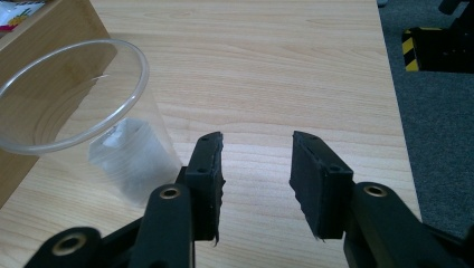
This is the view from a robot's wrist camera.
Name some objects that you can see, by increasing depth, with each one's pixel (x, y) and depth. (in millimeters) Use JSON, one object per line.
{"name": "white tea bag", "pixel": [132, 156], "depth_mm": 120}
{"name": "clear plastic cup", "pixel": [86, 107], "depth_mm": 148}
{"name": "wooden box", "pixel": [58, 24], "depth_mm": 212}

